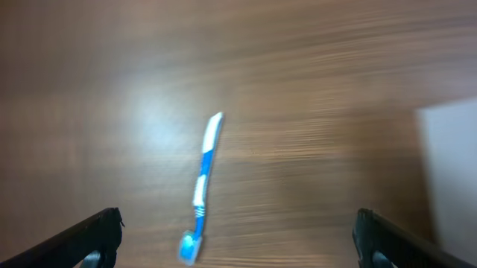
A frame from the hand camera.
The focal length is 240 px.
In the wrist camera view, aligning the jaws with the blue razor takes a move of 0.059 m left and 0.180 m down.
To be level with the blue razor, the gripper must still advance 0.141 m.
